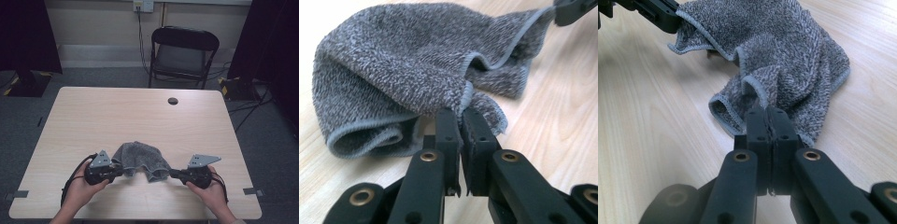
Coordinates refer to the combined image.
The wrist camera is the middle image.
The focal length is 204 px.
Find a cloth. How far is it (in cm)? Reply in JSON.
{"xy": [403, 69], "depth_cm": 11.6}
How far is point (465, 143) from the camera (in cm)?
8.8
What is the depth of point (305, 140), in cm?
14.8
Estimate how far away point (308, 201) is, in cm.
12.7
